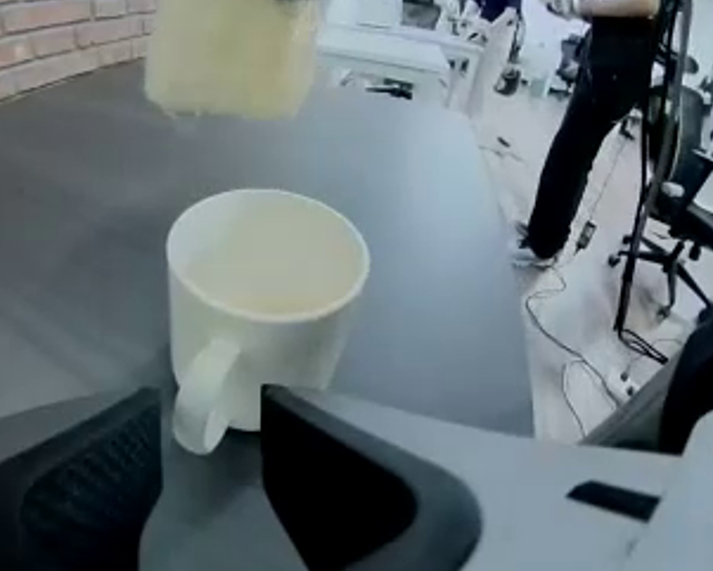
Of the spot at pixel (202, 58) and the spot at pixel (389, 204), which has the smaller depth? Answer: spot at pixel (202, 58)
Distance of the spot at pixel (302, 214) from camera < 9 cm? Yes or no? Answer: No.
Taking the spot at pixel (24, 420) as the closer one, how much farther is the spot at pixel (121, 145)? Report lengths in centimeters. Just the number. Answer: 30.7
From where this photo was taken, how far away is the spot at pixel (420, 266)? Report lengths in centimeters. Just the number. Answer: 32.2
